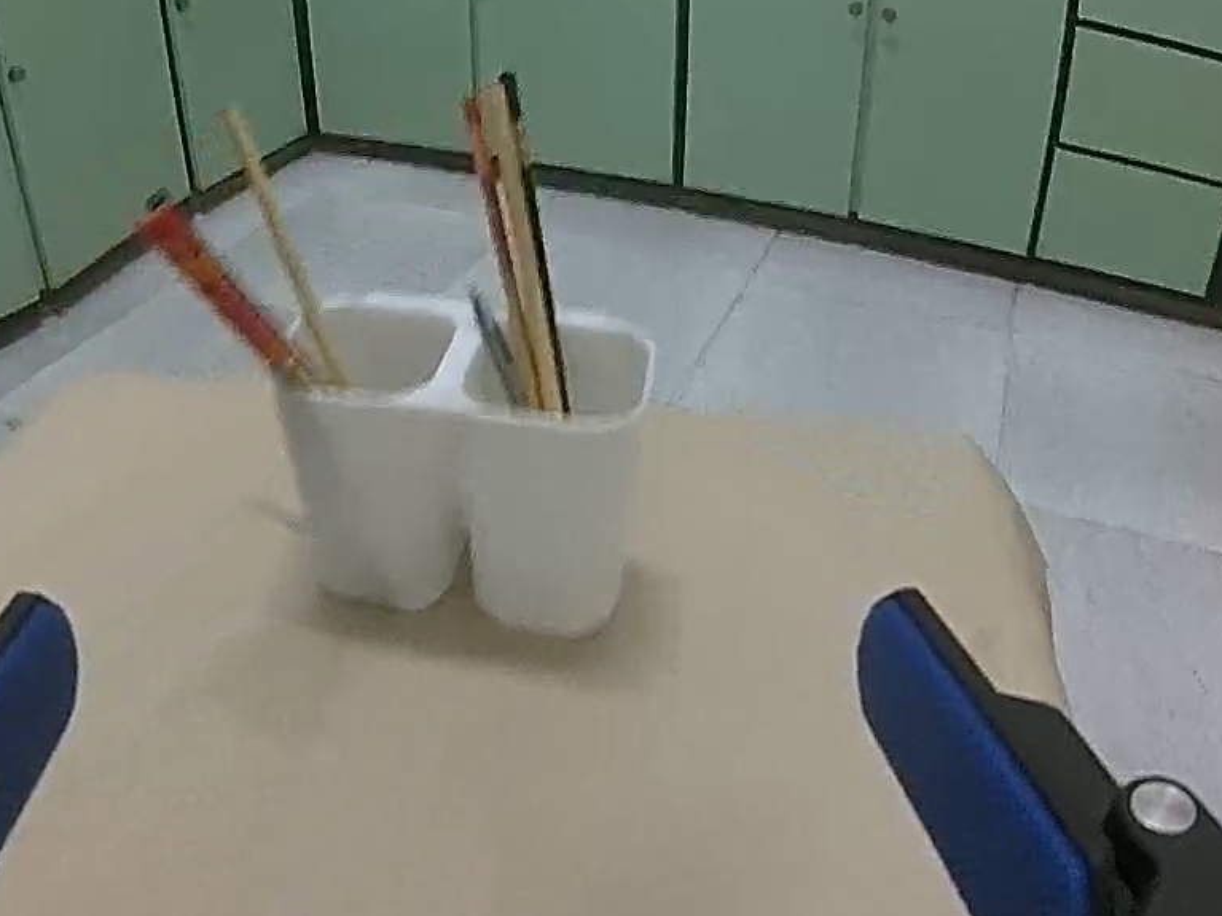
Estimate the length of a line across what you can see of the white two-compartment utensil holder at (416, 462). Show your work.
Physical size ≈ 14.2 cm
Edges: (283, 431), (633, 483)
Size in the image = sqrt((633 - 283)^2 + (483 - 431)^2) = 354 px
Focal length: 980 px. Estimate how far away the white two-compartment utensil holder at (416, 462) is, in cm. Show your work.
Distance = focal length * physical size / size in the image = 980 * 14.2 / 354 = 39.3 cm
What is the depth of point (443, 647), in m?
0.415
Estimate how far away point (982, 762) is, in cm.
8.7
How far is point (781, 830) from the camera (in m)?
0.324
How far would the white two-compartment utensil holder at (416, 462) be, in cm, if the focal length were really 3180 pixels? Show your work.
Distance = focal length * physical size / size in the image = 3180 * 14.2 / 354 = 127.6 cm
